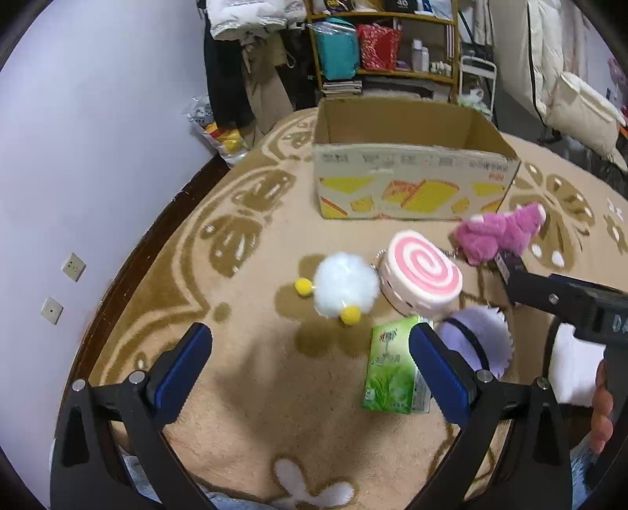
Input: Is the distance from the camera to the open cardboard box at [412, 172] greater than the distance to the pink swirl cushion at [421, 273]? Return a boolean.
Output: True
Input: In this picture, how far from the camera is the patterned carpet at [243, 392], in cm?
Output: Roughly 19.2 cm
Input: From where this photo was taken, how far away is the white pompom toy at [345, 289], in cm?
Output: Roughly 20.4 cm
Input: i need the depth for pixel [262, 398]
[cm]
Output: Roughly 18.8 cm
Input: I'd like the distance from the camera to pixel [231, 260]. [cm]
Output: Roughly 30.5 cm
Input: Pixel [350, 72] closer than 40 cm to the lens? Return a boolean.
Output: False
